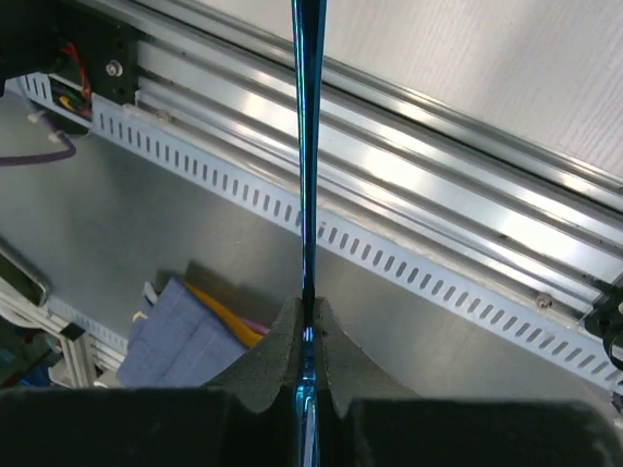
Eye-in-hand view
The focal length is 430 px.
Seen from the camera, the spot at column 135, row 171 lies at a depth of 17.2 inches.
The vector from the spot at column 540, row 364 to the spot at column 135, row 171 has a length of 16.6 inches.
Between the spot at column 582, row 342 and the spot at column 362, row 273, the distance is 7.2 inches.
